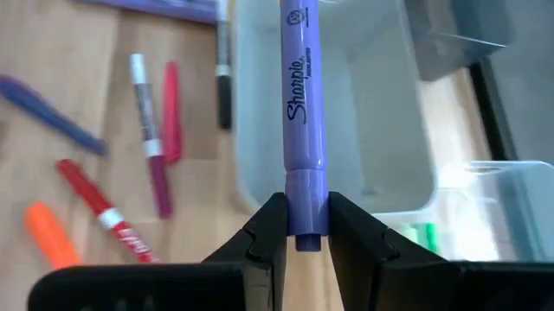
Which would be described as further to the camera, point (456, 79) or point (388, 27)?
point (456, 79)

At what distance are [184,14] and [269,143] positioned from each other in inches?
5.46

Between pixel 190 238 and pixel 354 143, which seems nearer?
pixel 190 238

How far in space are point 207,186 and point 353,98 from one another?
0.166 meters

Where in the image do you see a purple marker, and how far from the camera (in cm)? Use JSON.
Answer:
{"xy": [302, 103], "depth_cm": 10.5}

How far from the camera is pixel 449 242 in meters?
0.280

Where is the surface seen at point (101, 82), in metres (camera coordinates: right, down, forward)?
(-0.143, -0.058, 0.219)

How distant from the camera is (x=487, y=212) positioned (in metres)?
0.306

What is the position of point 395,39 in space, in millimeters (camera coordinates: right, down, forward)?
(98, -103, 244)

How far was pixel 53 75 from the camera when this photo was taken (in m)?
0.210

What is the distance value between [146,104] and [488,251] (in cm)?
36.0

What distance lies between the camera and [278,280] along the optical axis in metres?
0.075

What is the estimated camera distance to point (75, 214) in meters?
0.191

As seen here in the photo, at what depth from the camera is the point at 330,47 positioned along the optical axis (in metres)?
0.289

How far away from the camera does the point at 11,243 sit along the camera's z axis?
176mm

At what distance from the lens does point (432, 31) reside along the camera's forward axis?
0.785 feet

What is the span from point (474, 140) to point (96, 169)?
0.385 metres
